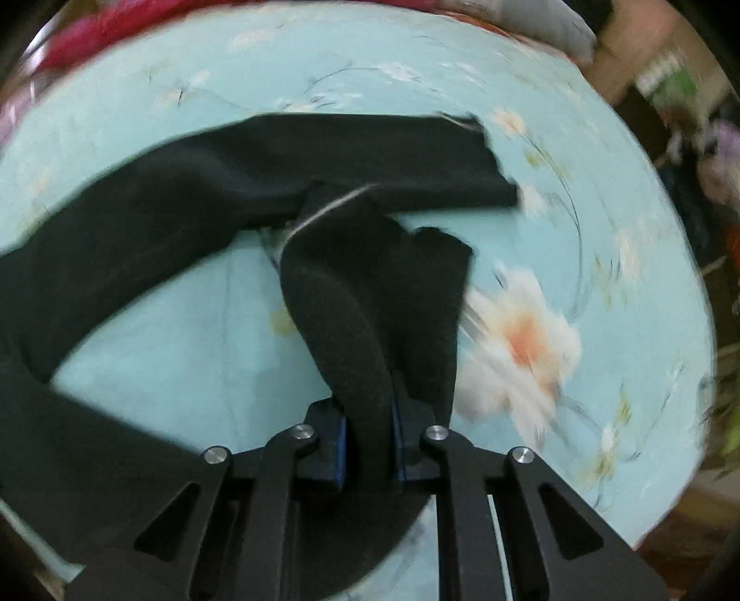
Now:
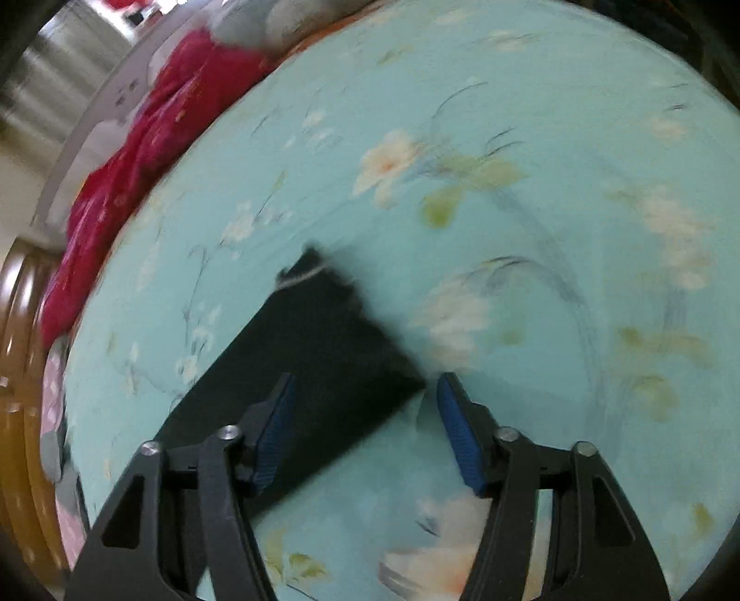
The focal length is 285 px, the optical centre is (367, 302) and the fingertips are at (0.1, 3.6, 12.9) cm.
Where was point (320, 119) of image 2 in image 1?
[471, 71]
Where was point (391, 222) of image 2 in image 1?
[510, 146]
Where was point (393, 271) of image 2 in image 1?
[509, 163]
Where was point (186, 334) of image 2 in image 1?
[307, 89]
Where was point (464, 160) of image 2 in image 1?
[549, 155]
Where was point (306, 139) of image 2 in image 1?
[459, 72]
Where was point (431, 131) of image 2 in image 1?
[537, 131]
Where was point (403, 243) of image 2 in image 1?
[515, 158]
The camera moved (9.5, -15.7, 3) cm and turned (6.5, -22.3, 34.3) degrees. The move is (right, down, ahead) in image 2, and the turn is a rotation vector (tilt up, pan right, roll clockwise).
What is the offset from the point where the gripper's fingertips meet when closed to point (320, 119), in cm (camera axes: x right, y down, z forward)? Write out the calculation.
Same point in image 1: (471, 71)
Lens distortion: too large to triangulate
Estimated depth ≈ 24.0 cm
Right of the camera ≈ -4.7 cm
Down from the camera ≈ -18.4 cm
From the fingertips = (right, down, depth) - fingertips = (-4.7, -18.4, 24.0) - (0.1, 3.6, 12.9) = (-4.8, -22.0, 11.1) cm
Between the fingers? no
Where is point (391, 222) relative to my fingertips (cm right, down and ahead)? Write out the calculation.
Same point in image 1: (510, 146)
Lens distortion: too large to triangulate
Estimated depth ≈ 15.8 cm
Right of the camera ≈ 1.4 cm
Down from the camera ≈ -4.6 cm
From the fingertips = (right, down, depth) - fingertips = (1.4, -4.6, 15.8) - (0.1, 3.6, 12.9) = (1.3, -8.2, 2.9) cm
Between the fingers? no
